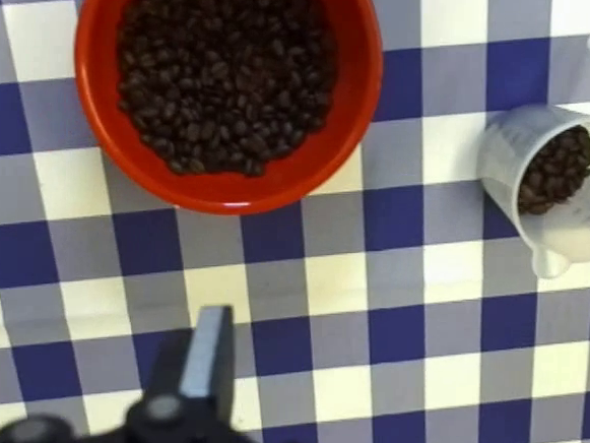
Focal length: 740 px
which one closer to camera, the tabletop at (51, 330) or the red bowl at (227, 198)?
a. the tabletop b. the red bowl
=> b
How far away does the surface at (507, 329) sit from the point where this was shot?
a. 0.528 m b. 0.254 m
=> a
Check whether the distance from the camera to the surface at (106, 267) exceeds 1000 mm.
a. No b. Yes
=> a
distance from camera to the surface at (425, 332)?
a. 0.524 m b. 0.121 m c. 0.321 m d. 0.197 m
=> a
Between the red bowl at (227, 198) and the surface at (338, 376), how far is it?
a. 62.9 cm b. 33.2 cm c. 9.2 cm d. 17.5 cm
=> d
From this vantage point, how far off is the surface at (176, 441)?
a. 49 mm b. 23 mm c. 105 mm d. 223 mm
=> c
